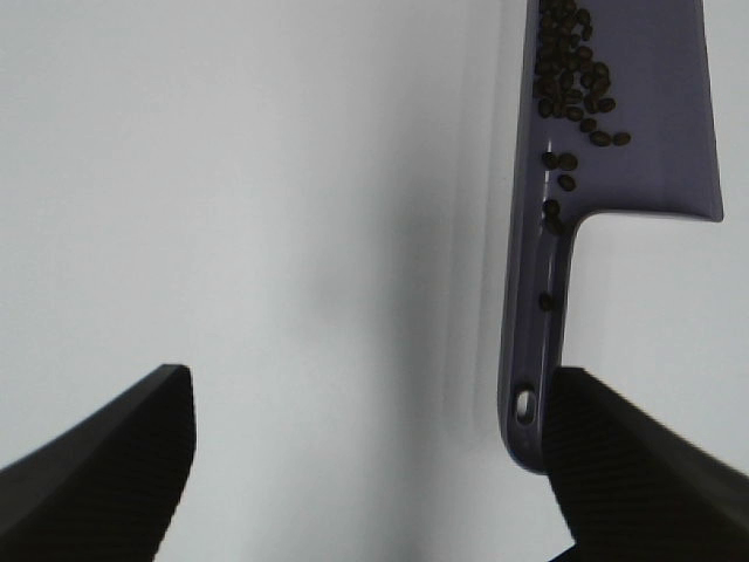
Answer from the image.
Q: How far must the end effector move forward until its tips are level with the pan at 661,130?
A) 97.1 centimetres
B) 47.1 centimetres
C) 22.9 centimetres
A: C) 22.9 centimetres
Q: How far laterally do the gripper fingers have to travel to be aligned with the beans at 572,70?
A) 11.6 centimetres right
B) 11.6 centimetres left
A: A) 11.6 centimetres right
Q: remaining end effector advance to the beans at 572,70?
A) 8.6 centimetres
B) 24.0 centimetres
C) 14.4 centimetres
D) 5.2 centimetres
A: B) 24.0 centimetres
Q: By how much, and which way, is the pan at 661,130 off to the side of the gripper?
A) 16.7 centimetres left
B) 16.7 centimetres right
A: B) 16.7 centimetres right
